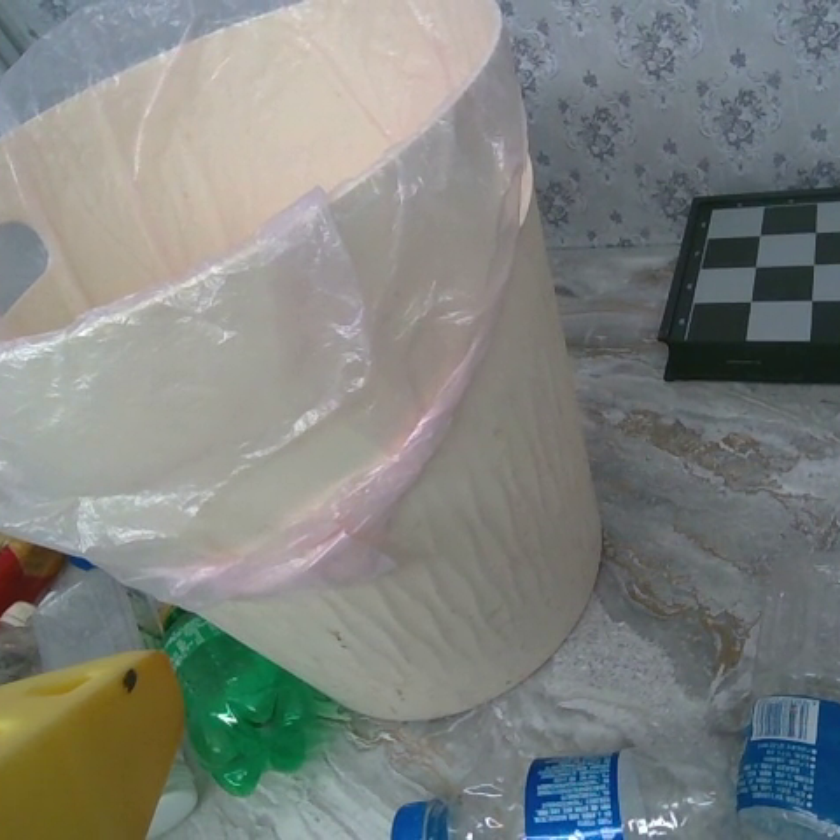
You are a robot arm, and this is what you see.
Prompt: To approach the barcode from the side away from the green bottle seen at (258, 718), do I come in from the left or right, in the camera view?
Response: right

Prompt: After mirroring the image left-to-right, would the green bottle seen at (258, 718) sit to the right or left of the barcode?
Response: right

